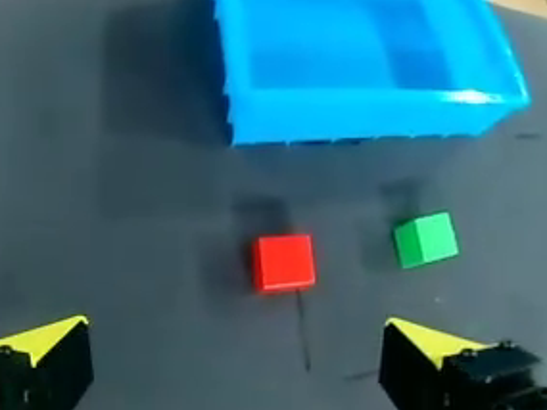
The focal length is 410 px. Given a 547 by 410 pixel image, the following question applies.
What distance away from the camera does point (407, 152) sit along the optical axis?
0.979 feet

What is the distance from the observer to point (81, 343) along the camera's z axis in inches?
3.85

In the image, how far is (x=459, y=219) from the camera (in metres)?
0.292

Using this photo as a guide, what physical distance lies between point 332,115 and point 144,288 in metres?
0.153

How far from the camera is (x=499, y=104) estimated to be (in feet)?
0.815

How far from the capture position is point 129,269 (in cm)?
23.0

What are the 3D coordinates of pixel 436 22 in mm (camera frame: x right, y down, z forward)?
(160, -171, 335)

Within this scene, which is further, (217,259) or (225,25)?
(217,259)

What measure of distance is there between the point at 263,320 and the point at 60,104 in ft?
0.662

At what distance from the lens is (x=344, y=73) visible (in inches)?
11.92

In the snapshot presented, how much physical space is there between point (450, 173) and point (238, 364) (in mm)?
214

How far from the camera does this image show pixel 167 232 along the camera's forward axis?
9.52 inches

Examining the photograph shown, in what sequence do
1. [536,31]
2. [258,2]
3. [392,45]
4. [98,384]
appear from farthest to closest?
1. [536,31]
2. [392,45]
3. [258,2]
4. [98,384]

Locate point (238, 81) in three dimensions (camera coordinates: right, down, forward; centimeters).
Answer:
(-1.7, -6.4, 20.3)

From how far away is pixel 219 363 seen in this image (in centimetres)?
22.6

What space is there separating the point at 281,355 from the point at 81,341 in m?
0.158

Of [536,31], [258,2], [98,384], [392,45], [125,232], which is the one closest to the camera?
[98,384]

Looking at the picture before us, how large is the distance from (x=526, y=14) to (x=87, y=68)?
52.2 cm

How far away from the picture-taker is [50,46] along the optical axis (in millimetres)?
261

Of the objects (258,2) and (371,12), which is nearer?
(258,2)

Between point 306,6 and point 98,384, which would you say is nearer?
point 98,384

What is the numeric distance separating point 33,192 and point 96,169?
4.6cm

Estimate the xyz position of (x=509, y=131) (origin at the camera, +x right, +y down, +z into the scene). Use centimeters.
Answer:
(22.7, -6.6, 33.5)
